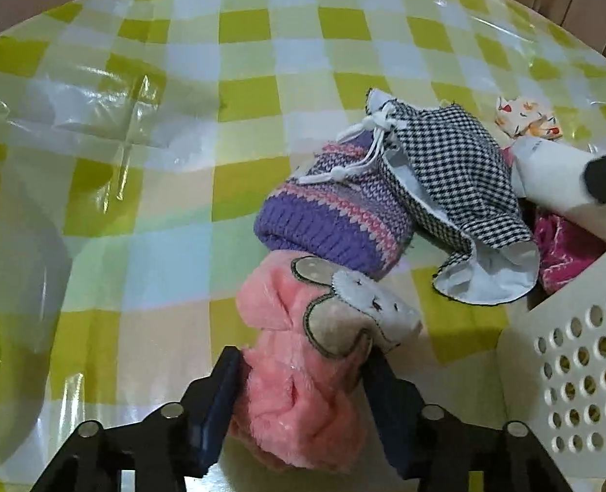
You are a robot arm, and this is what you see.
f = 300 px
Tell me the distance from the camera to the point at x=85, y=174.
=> 6.6 inches.
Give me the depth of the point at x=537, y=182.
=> 5.2 inches.
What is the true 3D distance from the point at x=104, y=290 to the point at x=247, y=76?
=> 9.1 inches.
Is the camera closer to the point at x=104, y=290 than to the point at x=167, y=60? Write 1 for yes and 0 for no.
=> 1
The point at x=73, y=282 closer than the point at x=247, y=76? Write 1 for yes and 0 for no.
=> 1
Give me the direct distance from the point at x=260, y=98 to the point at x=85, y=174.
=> 6.5 inches.
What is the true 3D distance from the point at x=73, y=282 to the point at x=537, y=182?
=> 11.5 inches.
